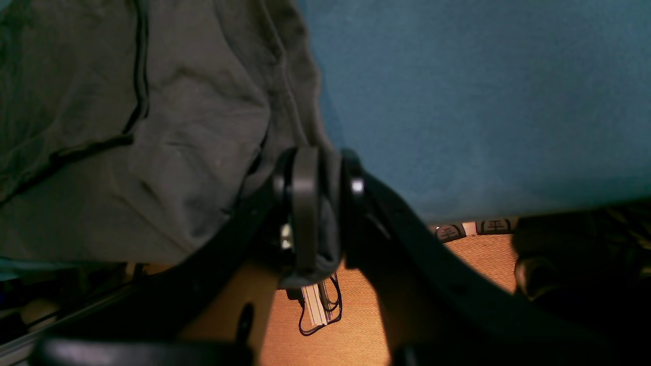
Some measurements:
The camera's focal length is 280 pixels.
Which of the spot at (343, 347) and the spot at (409, 68) is at the front, depth-wise?
=> The spot at (409, 68).
How far away does the spot at (475, 49) sit from the point where this was shot in cm? Roughly is fine.
=> 13 cm.
Depth to the spot at (337, 19), please. Measure in cm. Roughly is fine.
=> 15 cm.
